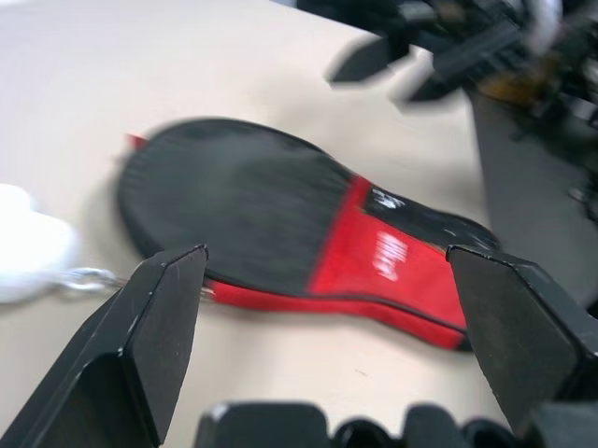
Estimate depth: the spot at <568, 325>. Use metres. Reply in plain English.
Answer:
Looking through the camera, the spot at <568, 325> is about 0.063 metres away.
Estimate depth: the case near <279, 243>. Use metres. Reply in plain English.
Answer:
Looking through the camera, the case near <279, 243> is about 0.245 metres away.
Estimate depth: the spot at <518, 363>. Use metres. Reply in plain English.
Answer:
Looking through the camera, the spot at <518, 363> is about 0.073 metres away.
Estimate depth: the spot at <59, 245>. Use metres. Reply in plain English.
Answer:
Looking through the camera, the spot at <59, 245> is about 0.212 metres away.
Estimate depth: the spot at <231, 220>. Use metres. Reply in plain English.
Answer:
Looking through the camera, the spot at <231, 220> is about 0.251 metres away.
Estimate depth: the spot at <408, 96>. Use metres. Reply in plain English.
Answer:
Looking through the camera, the spot at <408, 96> is about 0.205 metres away.
